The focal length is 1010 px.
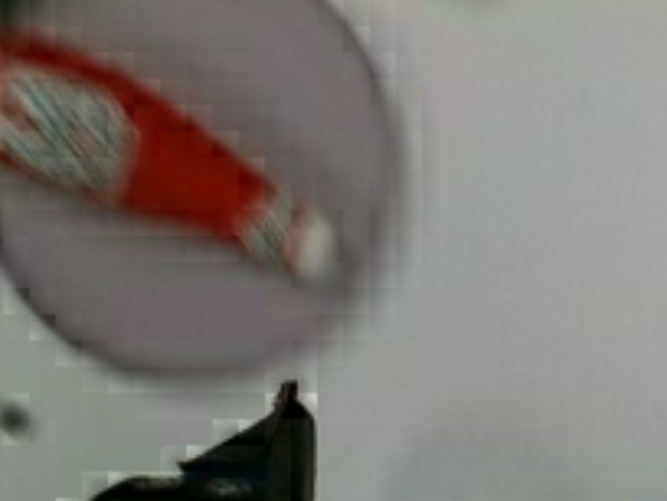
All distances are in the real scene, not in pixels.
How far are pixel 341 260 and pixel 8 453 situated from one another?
21.5cm

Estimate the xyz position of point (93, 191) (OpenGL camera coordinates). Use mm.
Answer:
(-127, 31, -537)

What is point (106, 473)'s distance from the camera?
56.7cm

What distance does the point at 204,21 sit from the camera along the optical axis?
0.547 m

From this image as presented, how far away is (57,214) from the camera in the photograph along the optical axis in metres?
0.553

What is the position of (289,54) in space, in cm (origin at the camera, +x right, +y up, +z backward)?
(-2.4, 10.7, -55.0)

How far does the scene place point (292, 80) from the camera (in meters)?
0.552

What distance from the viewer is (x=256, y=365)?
567mm

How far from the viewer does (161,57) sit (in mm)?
549

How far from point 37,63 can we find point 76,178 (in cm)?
6.2

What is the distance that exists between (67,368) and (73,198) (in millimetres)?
96

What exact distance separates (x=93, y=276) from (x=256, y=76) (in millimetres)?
142

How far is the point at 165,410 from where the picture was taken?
570 millimetres

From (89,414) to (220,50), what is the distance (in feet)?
0.703

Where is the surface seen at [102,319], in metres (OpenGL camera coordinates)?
(-0.128, -0.038, -0.562)

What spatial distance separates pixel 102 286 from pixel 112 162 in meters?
0.074

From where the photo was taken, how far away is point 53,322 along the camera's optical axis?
564mm

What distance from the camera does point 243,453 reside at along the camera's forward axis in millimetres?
135
